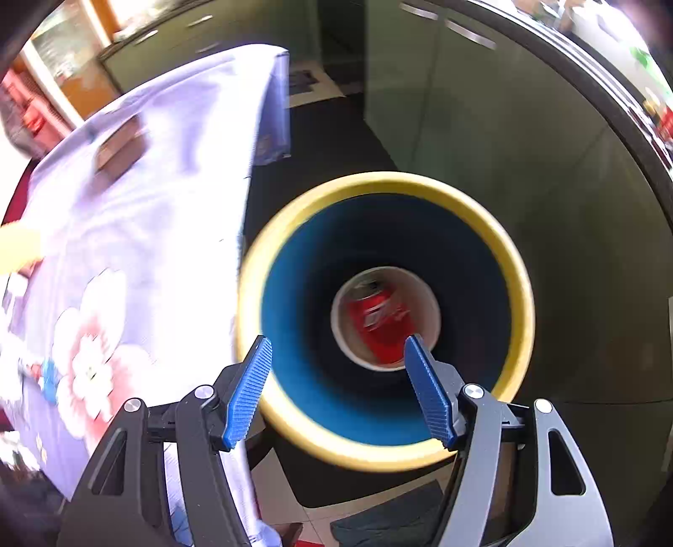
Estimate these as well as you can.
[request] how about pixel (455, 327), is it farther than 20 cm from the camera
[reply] Yes
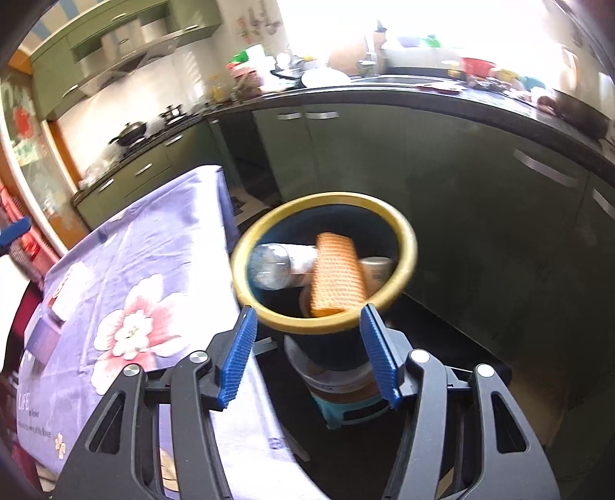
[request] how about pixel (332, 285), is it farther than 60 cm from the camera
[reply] No
